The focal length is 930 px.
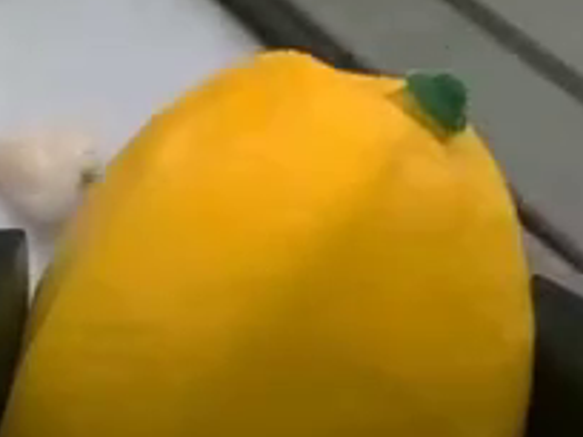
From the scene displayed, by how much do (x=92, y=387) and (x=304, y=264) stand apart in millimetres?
20

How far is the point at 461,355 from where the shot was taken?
0.256 feet

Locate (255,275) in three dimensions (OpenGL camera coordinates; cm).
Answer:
(-0.3, -0.4, -7.4)

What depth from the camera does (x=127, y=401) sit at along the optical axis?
74 mm

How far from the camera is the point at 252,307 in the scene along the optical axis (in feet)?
0.242

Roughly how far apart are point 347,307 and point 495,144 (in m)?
1.717

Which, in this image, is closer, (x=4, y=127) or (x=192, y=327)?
(x=192, y=327)

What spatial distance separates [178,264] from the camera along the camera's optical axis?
0.248 ft

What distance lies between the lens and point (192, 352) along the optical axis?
0.074 m

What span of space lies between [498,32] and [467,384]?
2.019 meters

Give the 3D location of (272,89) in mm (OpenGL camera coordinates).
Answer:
(-2, 12, -84)

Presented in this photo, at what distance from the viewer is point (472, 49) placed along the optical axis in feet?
6.405

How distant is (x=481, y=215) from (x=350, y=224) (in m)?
0.013

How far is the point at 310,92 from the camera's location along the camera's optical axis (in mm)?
84

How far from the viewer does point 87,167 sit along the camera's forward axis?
1.127 ft

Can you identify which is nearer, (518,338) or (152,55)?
(518,338)

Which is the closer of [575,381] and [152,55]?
[575,381]

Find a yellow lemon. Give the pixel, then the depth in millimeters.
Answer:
(272, 335), 74 millimeters
